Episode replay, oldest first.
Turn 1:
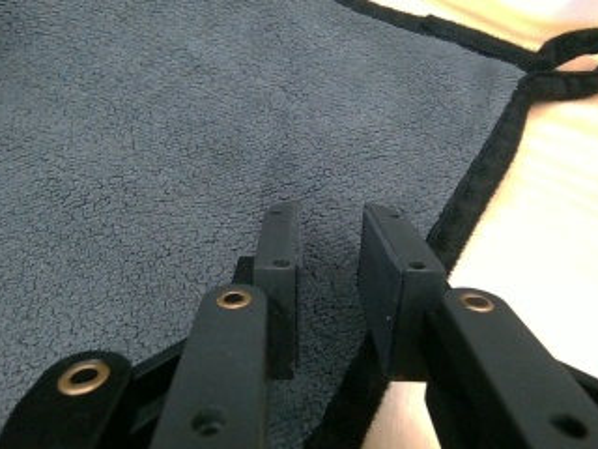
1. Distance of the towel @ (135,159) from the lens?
4.6 inches
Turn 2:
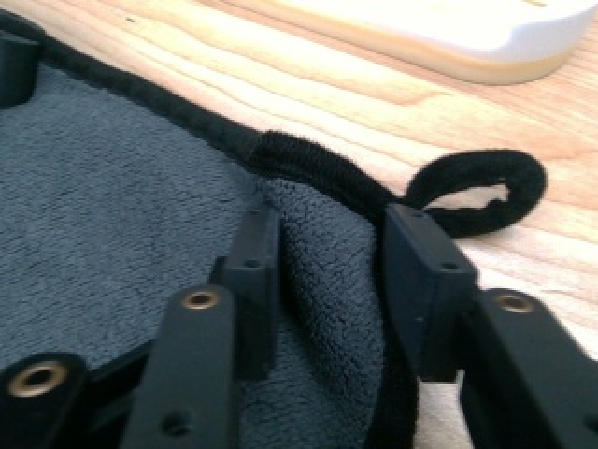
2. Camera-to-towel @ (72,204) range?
4.4 inches
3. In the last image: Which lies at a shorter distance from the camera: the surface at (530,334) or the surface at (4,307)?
the surface at (530,334)
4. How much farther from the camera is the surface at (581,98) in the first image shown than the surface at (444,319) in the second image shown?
3.3 inches
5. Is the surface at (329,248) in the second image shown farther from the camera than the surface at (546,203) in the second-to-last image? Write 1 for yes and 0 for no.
0
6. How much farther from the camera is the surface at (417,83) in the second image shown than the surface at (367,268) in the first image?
2.3 inches
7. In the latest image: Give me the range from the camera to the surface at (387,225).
3.6 inches
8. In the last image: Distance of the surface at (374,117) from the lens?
5.5 inches
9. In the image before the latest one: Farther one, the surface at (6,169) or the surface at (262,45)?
the surface at (262,45)
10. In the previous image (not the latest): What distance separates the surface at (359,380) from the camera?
3.4 inches
